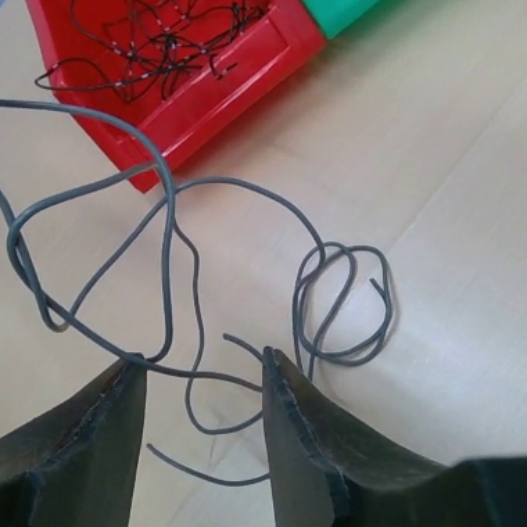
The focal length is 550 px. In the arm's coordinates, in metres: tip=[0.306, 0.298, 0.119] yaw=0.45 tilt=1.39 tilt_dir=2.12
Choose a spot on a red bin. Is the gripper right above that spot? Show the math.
Red bin: pixel (180, 118)
Going straight down, the gripper lands at: (330, 433)
Error right in the image: about -0.043 m
Error up in the image: about 0.153 m
Image right, in the arm's axes = (cos(yaw), sin(yaw)) = (cos(0.45), sin(0.45)) = (0.900, 0.435)
Image up, in the arm's axes = (-sin(yaw), cos(yaw)) = (-0.435, 0.900)
Move = error right * image right + error up * image up = -0.043 * (0.900, 0.435) + 0.153 * (-0.435, 0.900) = (-0.105, 0.119) m
New position = tip + move = (0.306, 0.298) + (-0.105, 0.119) = (0.201, 0.417) m
Length of the move = sqrt((-0.105)^2 + 0.119^2) = 0.159 m
Lined up (within 0.02 m)? 0.159 >= 0.02, so no
